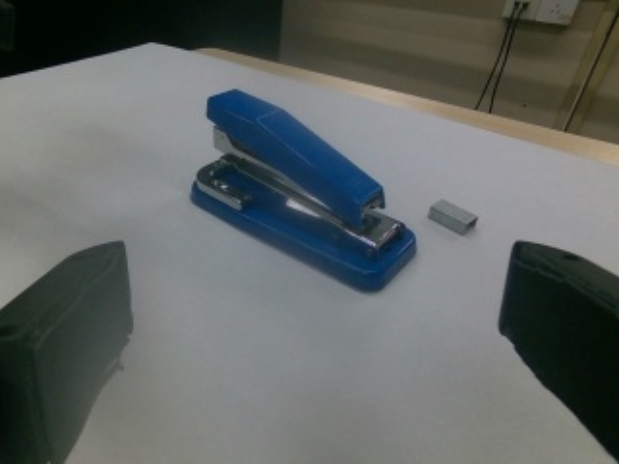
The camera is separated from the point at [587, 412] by 0.077 meters.
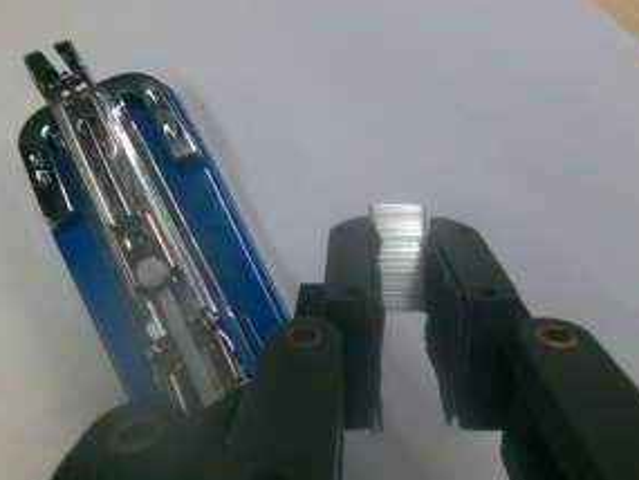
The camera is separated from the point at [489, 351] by 0.073 meters.
